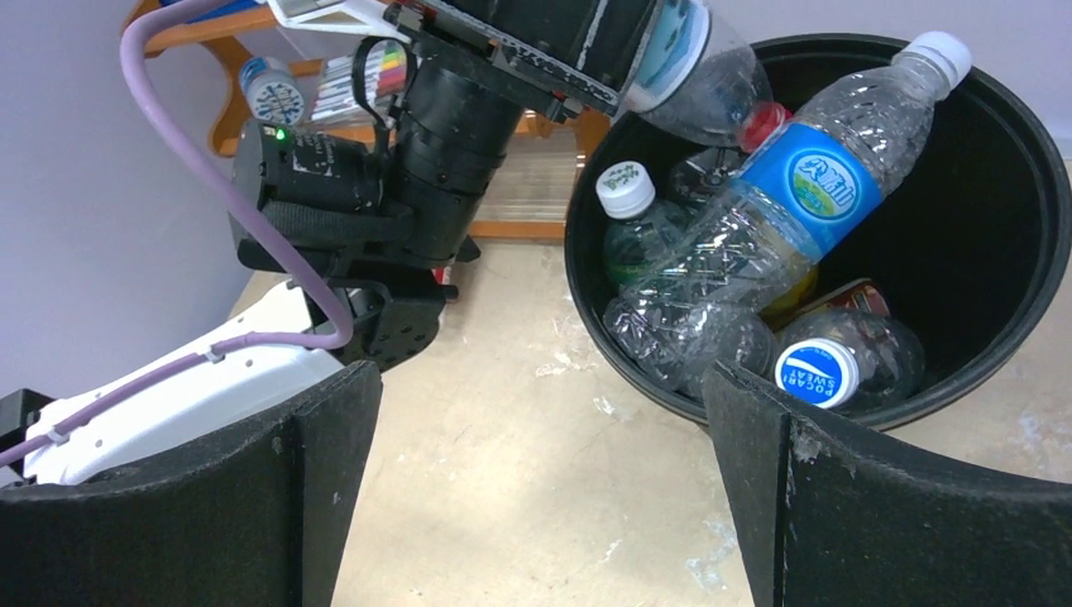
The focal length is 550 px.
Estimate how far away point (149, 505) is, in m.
0.063
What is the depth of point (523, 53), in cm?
21.7
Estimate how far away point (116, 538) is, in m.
0.058
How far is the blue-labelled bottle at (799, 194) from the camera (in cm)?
26.3
